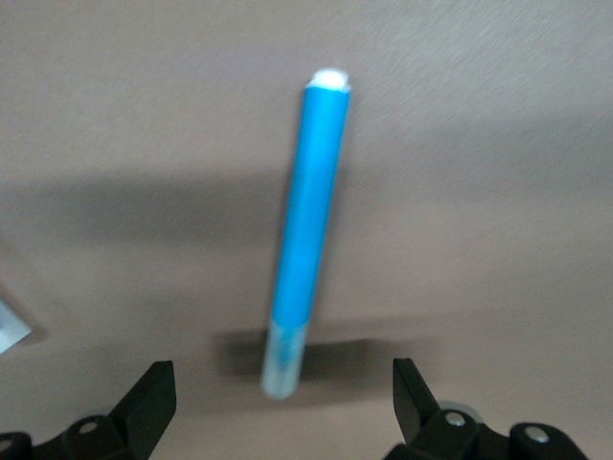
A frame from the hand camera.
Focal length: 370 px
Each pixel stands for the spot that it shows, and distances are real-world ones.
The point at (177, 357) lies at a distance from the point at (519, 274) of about 15.5 centimeters.
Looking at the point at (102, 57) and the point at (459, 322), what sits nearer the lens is the point at (102, 57).
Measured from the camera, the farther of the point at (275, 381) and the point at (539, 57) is the point at (275, 381).
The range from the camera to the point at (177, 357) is 17.0 centimeters.
